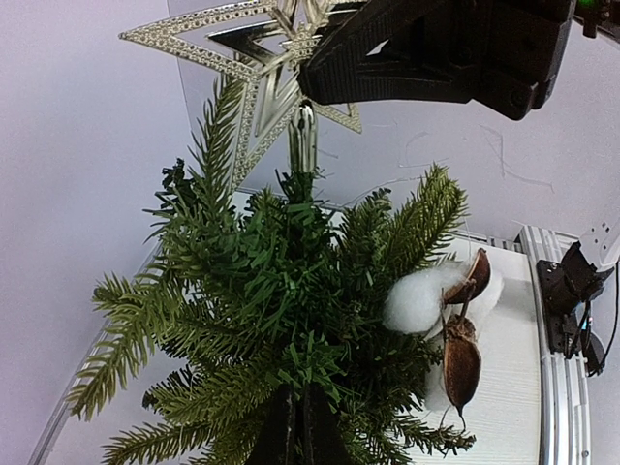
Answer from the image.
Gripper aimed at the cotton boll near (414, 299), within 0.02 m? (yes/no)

No.

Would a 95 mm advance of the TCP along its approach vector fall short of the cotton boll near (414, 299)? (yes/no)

No.

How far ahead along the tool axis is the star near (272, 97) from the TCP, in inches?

1.4 in.

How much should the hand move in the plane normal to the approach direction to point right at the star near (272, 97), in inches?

Left 0.3 in, then up 3.3 in.

